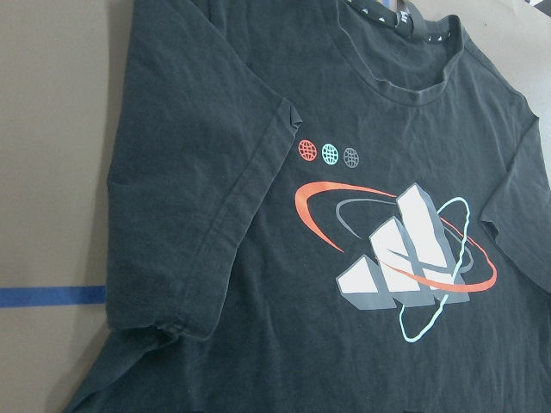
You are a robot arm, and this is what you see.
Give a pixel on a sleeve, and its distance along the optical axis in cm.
(215, 173), 26.5cm

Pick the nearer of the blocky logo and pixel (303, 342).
Pixel (303, 342)

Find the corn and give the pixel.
No corn visible

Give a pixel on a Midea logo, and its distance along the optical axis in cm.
Not in this picture

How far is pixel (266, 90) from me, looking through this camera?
30.4cm

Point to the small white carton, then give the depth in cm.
Small white carton not visible

